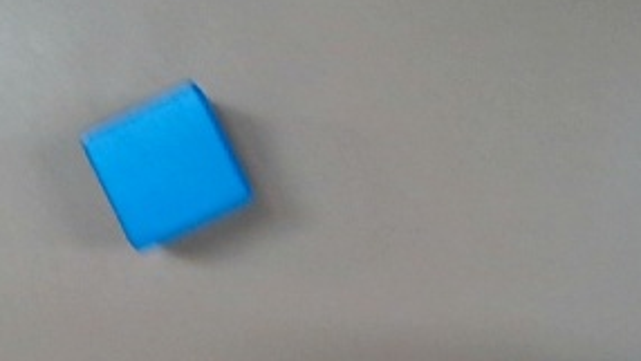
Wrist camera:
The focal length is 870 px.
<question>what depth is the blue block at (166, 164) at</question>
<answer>approximately 322 mm</answer>
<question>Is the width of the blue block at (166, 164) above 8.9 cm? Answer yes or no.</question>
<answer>no</answer>
